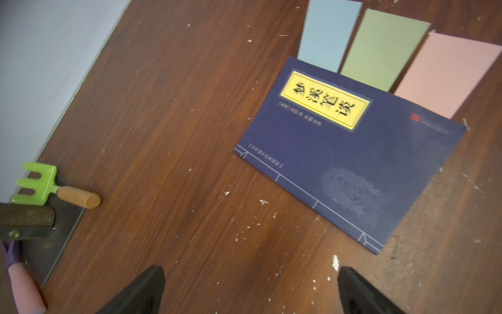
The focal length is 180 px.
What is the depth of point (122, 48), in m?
0.352
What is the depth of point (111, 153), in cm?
30.1
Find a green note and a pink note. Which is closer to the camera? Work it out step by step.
Green note: at (389, 35), depth ≈ 20.2 cm
Pink note: at (452, 62), depth ≈ 17.9 cm
Comparison: 17.9 < 20.2
Closer to the camera: pink note
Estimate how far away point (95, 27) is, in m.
0.389
